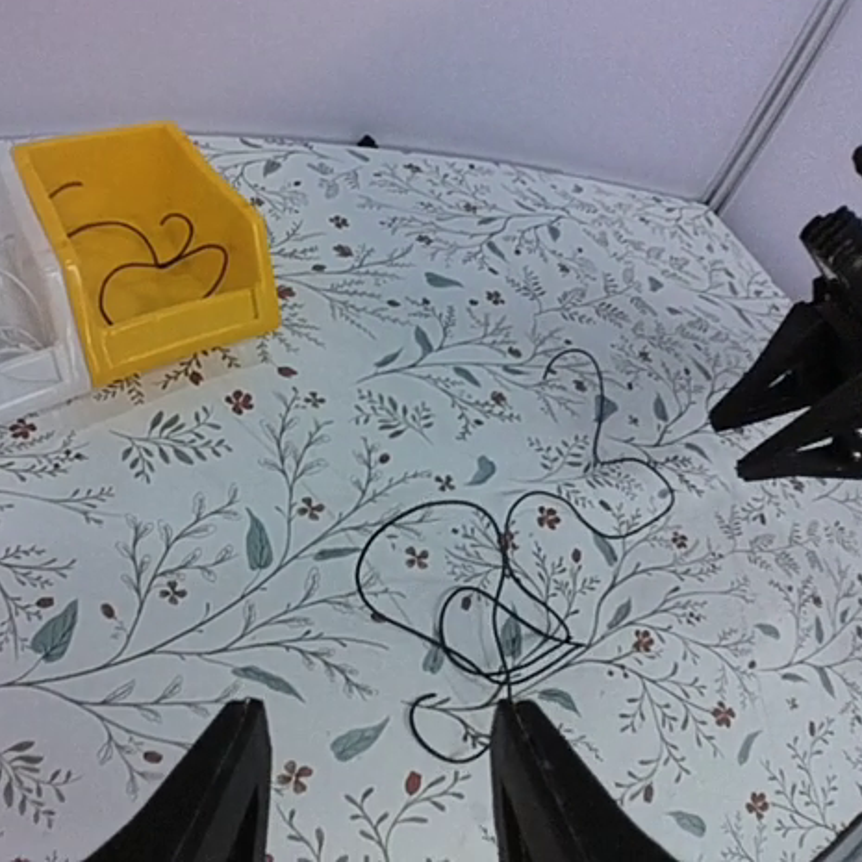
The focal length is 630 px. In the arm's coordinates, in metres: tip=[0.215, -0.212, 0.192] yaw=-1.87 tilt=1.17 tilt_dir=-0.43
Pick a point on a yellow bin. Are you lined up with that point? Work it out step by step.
Yellow bin: at (160, 249)
Going straight down, the gripper lands at: (250, 801)
Gap right in the image ≈ -0.108 m
Gap up in the image ≈ 0.340 m
Image right, in the arm's axes = (cos(yaw), sin(yaw)) = (cos(-1.87), sin(-1.87)) = (-0.295, -0.956)
Image up, in the arm's axes = (-sin(yaw), cos(yaw)) = (0.956, -0.295)
Move = gap right × image right + gap up × image up = -0.108 × (-0.295, -0.956) + 0.340 × (0.956, -0.295) = (0.357, 0.003) m
Target = tip + move = (0.215, -0.212) + (0.357, 0.003) = (0.572, -0.209) m
Length of the move = √(0.357² + 0.003²) = 0.357 m
Lined up (within 0.02 m)? 0.357 ≥ 0.02, so no
